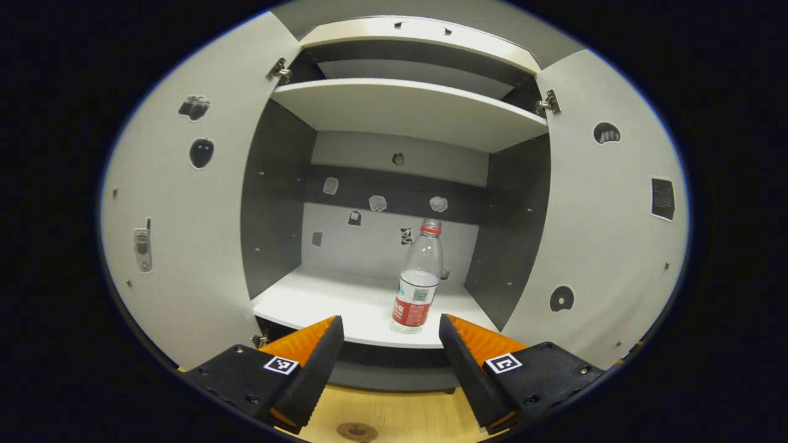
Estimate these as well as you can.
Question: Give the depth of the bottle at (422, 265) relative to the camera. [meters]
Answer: approx. 0.275 meters

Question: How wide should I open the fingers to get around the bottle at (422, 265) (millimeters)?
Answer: approx. 60 millimeters

